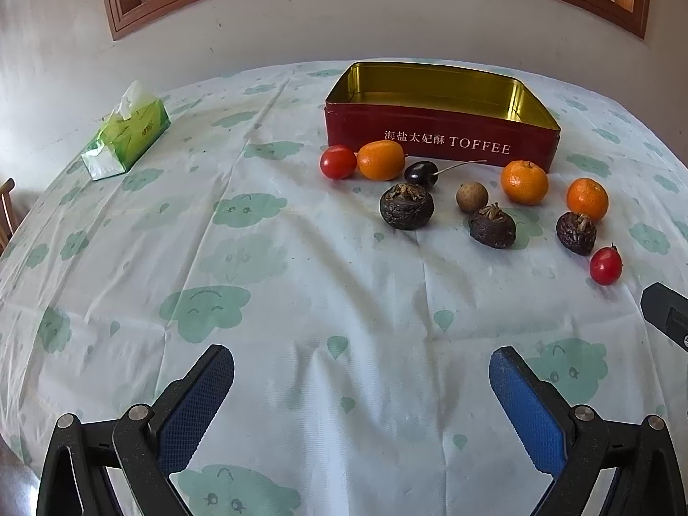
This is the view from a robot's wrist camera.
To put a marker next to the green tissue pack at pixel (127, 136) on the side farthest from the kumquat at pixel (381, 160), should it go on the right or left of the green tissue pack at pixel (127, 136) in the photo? left
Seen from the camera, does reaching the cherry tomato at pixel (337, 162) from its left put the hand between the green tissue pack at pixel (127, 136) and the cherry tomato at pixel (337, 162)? yes
